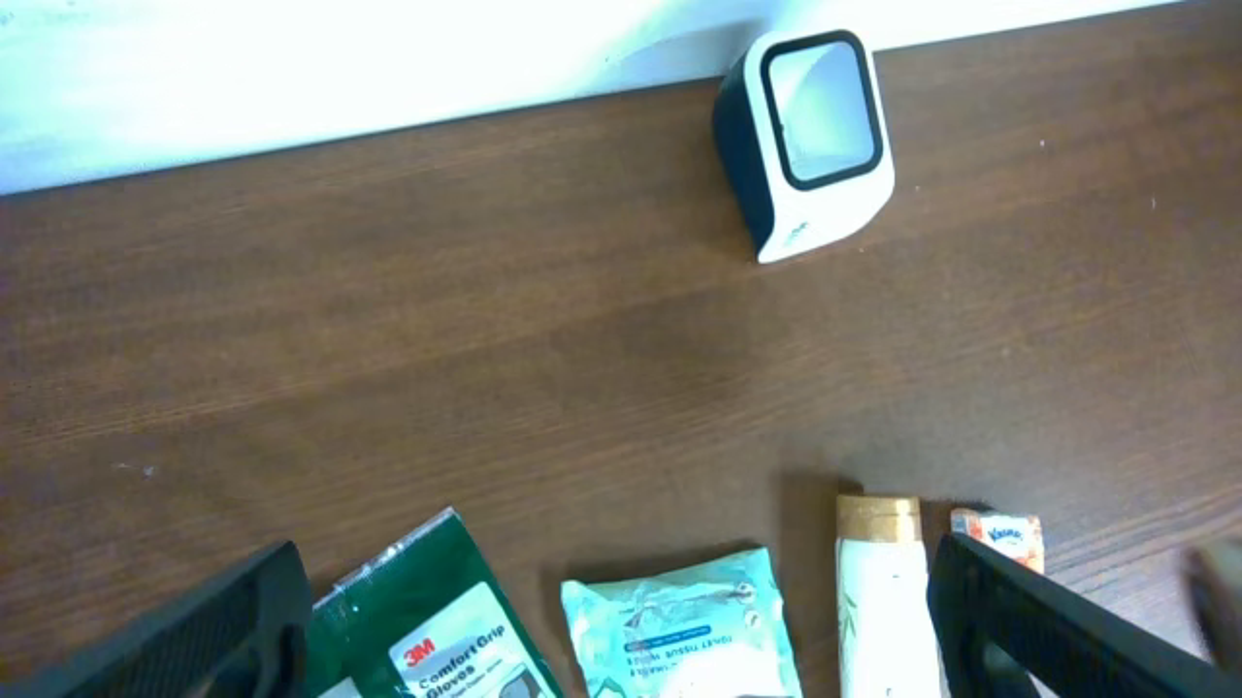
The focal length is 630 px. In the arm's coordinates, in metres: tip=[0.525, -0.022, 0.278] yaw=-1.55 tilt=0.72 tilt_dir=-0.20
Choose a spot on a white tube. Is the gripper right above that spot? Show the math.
White tube: pixel (889, 660)
Spot straight below the gripper: (530, 520)
Error right in the image ≈ 0.203 m
Error up in the image ≈ -0.076 m
Image right, in the arm's axes = (cos(yaw), sin(yaw)) = (cos(-1.55), sin(-1.55)) = (0.021, -1.000)
Image up, in the arm's axes = (-sin(yaw), cos(yaw)) = (1.000, 0.021)
Move = error right * image right + error up * image up = 0.203 * (0.021, -1.000) + (-0.076) * (1.000, 0.021) = (-0.072, -0.205) m
New position = tip + move = (0.525, -0.022) + (-0.072, -0.205) = (0.453, -0.227) m
Distance to move = sqrt((-0.072)^2 + (-0.205)^2) = 0.217 m
Lined up (within 0.02 m)? 0.217 >= 0.02, so no
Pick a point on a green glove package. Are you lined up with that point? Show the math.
Green glove package: pixel (416, 633)
Spot straight below the gripper: (530, 520)
Error right in the image ≈ -0.059 m
Error up in the image ≈ -0.058 m
Image right, in the arm's axes = (cos(yaw), sin(yaw)) = (cos(-1.55), sin(-1.55)) = (0.021, -1.000)
Image up, in the arm's axes = (-sin(yaw), cos(yaw)) = (1.000, 0.021)
Move = error right * image right + error up * image up = -0.059 * (0.021, -1.000) + (-0.058) * (1.000, 0.021) = (-0.059, 0.058) m
New position = tip + move = (0.525, -0.022) + (-0.059, 0.058) = (0.466, 0.036) m
Distance to move = sqrt((-0.059)^2 + 0.058^2) = 0.083 m
Lined up (within 0.02 m)? 0.083 >= 0.02, so no
